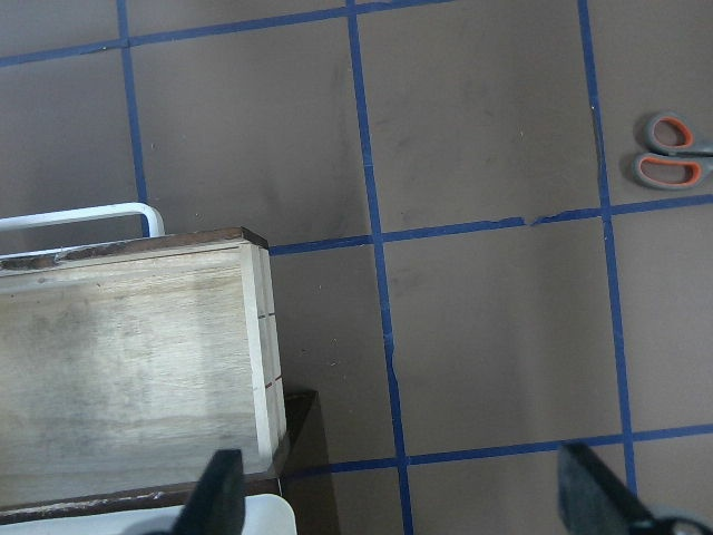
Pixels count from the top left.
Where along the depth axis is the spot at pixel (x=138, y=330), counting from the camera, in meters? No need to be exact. ~0.44 meters
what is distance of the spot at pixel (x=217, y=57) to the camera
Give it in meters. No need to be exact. ~0.55 meters
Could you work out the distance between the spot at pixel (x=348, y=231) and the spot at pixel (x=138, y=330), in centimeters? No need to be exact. ~23 centimeters
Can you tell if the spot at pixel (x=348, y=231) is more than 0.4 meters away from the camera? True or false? true
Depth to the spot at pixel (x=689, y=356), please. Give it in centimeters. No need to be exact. ~54 centimeters
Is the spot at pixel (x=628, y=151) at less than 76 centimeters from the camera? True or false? true
